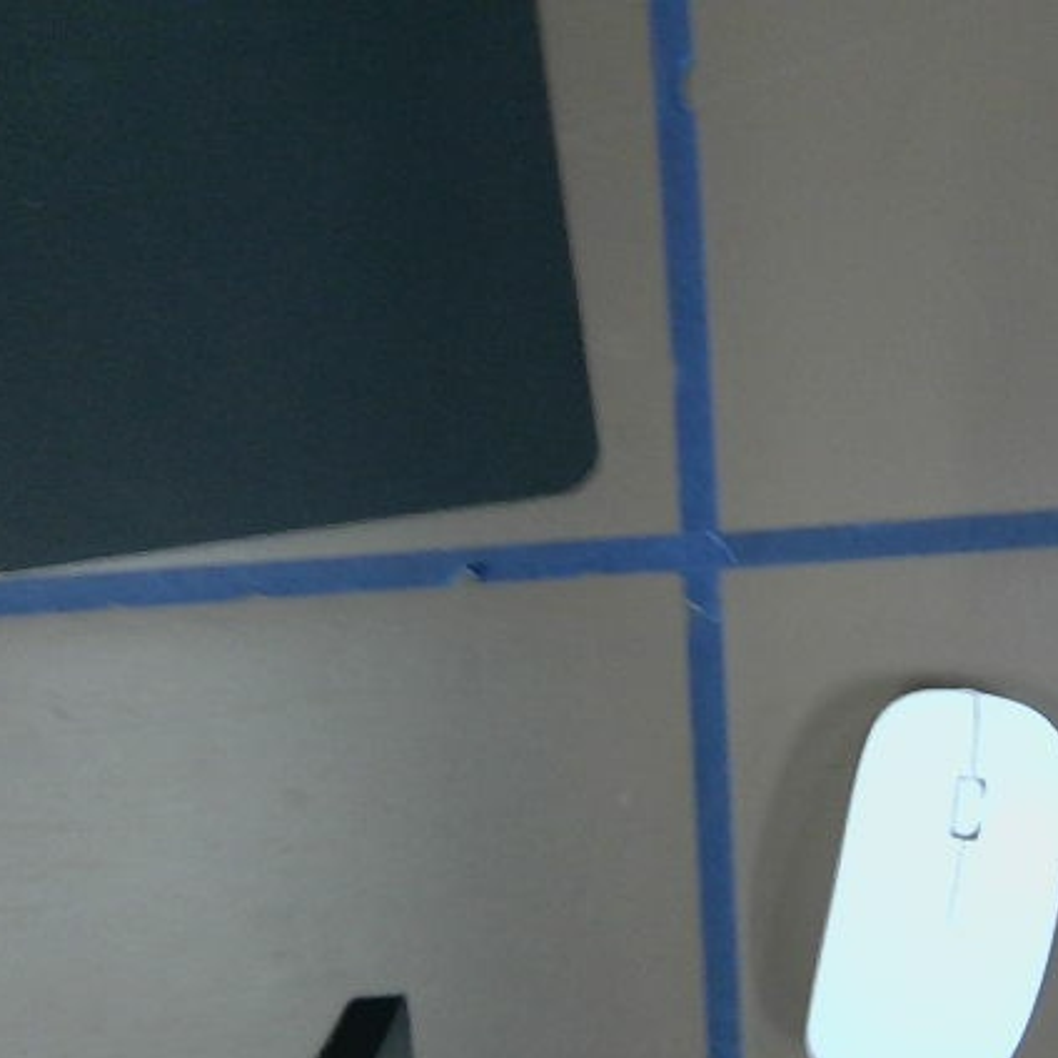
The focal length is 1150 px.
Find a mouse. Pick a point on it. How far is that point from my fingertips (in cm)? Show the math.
Where the fingertips would meet: pixel (759, 1024), depth ≈ 16.0 cm
Mouse: pixel (961, 797), depth ≈ 30.0 cm
Forward = object depth - fingertip depth = 30.0 - 16.0 = 14.0 cm
Right of the fingertips ≈ 6.2 cm
Down from the fingertips ≈ -0.6 cm
Total distance = √(forward² + right² + down²) = √(14.0² + 6.2² + (-0.6)²) = 15.3 cm
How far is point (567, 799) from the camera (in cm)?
31.0
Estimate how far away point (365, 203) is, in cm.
27.8
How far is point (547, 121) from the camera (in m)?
0.277
